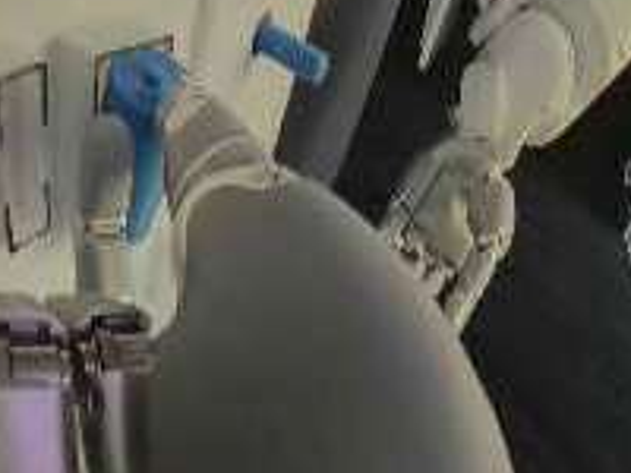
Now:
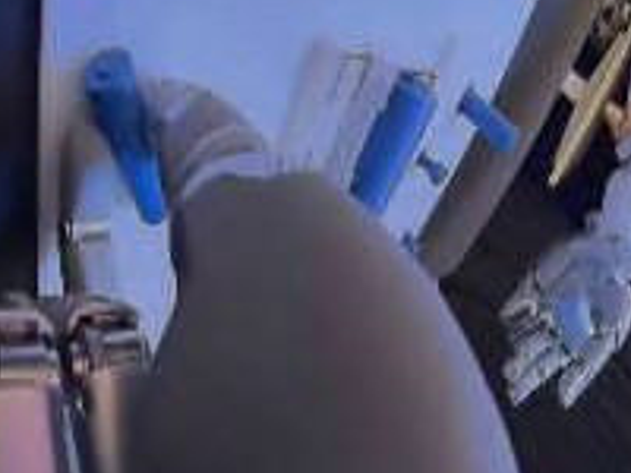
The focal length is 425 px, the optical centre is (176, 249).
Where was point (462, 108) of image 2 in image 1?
[257, 47]
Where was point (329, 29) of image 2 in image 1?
out of view
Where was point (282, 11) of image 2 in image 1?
out of view
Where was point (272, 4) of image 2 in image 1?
out of view
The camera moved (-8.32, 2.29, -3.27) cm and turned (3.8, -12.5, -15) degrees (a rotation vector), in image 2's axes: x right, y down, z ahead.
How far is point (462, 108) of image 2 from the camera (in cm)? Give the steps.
Match in image 1: (257, 47)
Lens distortion: too large to triangulate
Estimated depth ~ 25.6 cm
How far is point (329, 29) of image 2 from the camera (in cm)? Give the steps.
Match in image 1: out of view, so can't triangulate
Estimated depth ~ 16.0 cm
